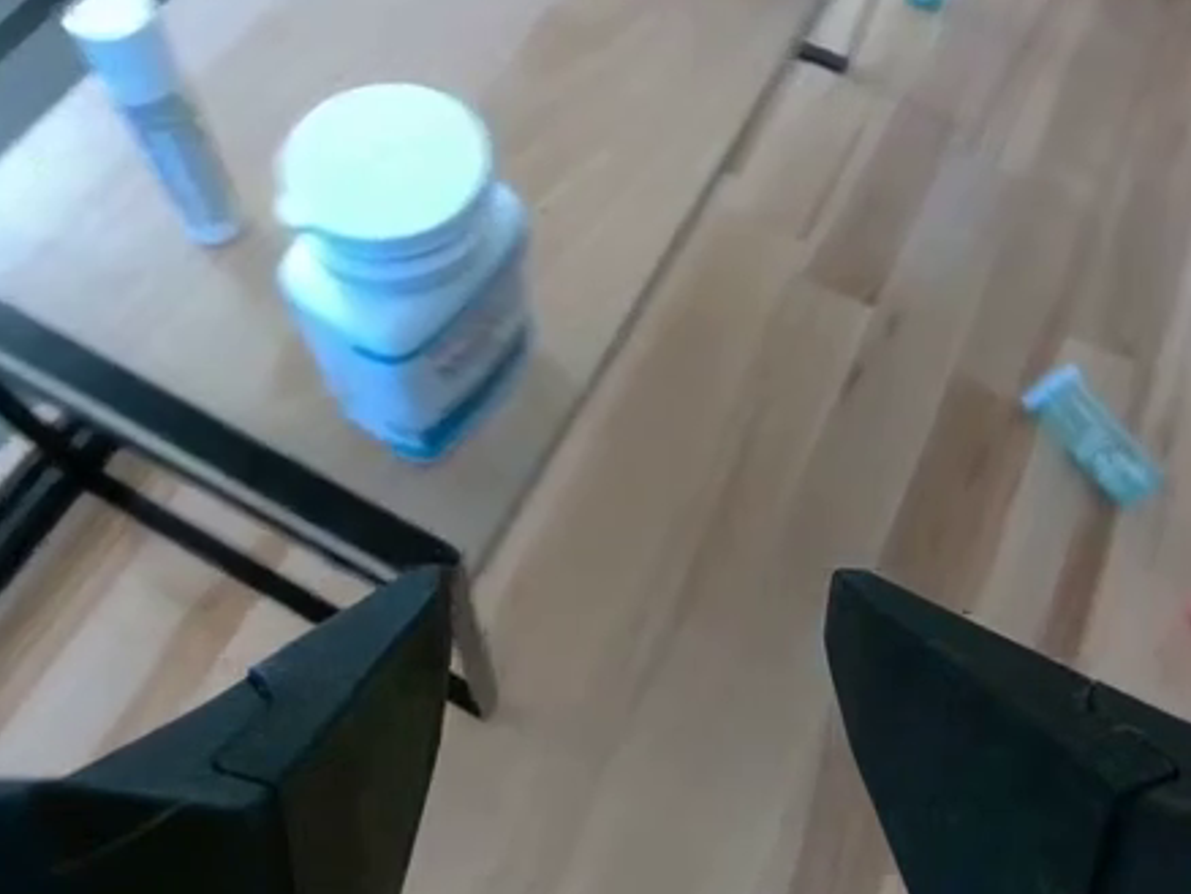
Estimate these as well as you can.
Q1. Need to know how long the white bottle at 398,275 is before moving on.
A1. around 0.082m

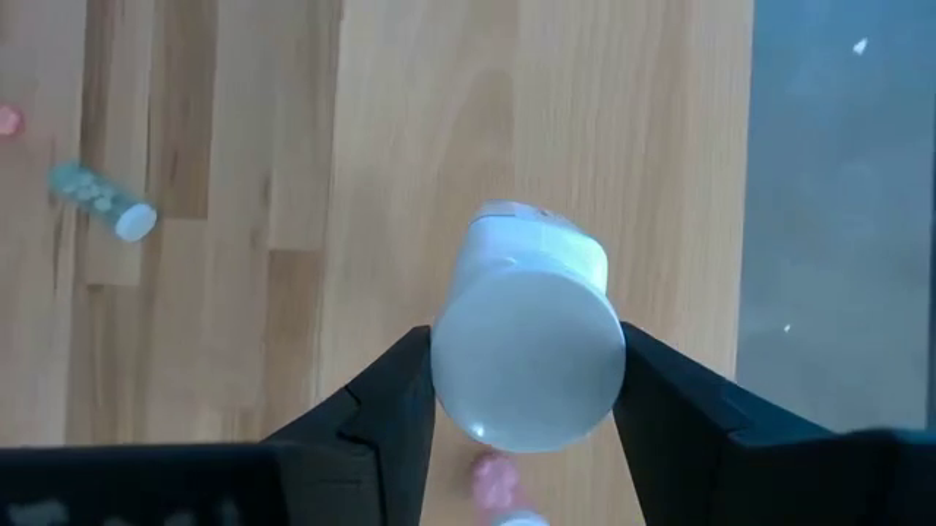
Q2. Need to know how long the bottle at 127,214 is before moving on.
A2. around 0.079m

